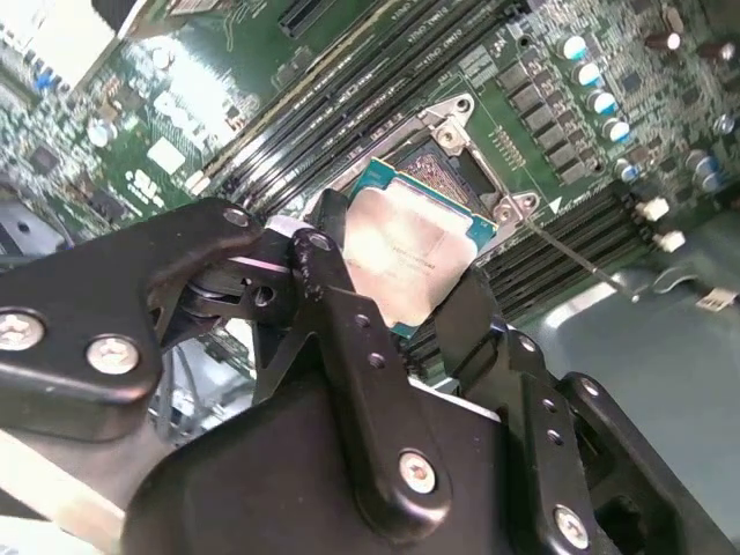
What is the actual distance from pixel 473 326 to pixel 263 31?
0.461ft

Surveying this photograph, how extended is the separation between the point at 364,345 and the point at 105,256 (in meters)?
0.046

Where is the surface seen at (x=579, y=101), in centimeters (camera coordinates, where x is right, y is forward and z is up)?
(8.9, 19.1, 7.3)

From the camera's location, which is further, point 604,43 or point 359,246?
point 604,43

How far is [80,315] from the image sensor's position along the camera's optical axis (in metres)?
0.063

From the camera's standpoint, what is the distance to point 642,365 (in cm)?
19.5

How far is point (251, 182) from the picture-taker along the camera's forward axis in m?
0.209

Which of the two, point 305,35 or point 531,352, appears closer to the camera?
point 531,352

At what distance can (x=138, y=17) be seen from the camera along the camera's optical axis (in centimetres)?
11.8

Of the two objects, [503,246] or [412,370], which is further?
[412,370]

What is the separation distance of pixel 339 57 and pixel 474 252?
10.1cm

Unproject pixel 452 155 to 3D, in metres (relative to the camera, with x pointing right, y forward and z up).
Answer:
(0.037, 0.202, 0.053)

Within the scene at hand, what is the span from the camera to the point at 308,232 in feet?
0.380

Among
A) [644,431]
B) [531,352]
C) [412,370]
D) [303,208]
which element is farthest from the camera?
[412,370]

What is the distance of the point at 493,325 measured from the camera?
125mm

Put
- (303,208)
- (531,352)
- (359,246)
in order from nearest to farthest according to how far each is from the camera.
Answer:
(531,352) < (359,246) < (303,208)

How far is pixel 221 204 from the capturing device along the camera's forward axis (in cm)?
10.6

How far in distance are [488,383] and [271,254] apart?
61 mm

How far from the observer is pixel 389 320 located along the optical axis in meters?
0.156

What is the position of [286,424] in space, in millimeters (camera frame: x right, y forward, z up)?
(-12, 67, -22)

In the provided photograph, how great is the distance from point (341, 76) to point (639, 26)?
0.118 metres

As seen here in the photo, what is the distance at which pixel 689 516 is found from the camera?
0.085 meters
